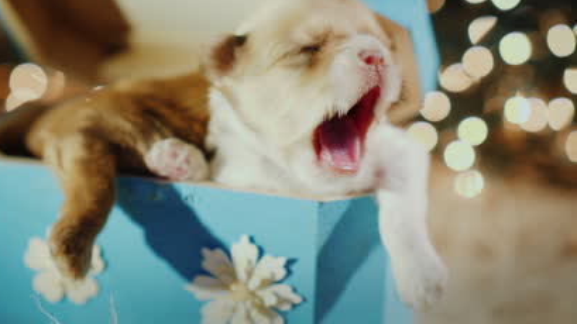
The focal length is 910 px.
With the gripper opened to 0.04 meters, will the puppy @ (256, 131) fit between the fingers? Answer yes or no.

no

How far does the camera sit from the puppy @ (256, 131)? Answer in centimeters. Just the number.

40.3

